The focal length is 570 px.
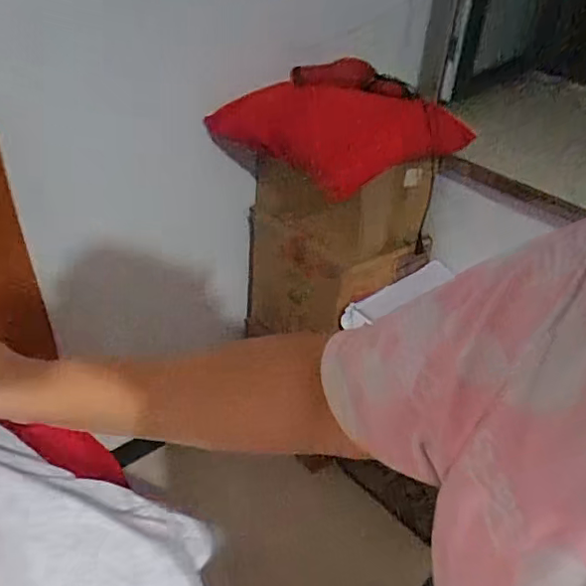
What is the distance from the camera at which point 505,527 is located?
0.292 meters

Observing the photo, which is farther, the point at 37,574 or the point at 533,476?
the point at 37,574

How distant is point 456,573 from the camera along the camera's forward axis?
1.075 feet

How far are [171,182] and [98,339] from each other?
442 mm

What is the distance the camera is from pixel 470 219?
132.9cm

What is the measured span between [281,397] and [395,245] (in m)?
0.884

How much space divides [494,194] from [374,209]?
0.812 ft

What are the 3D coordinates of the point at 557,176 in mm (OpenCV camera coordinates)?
(664, -293, 1418)

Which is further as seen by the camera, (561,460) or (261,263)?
(261,263)

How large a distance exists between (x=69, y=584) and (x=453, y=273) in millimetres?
1050

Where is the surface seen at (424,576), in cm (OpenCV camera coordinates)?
(28.6, 61.7, 123.0)

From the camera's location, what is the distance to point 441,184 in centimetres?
125.2

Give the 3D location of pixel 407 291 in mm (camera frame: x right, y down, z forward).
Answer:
(273, -4, 1346)

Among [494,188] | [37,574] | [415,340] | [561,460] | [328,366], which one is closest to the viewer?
[561,460]

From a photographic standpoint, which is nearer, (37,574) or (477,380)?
(477,380)

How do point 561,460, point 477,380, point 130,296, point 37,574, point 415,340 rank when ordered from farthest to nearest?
1. point 130,296
2. point 37,574
3. point 415,340
4. point 477,380
5. point 561,460

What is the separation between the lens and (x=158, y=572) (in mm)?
695

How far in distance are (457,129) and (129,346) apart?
3.099ft

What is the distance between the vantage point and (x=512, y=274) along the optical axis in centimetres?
31.0

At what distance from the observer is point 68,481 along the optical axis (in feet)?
2.219

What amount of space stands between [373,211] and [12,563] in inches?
36.68

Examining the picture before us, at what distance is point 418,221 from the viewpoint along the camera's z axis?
127.8 cm

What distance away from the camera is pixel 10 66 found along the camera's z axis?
72.1cm
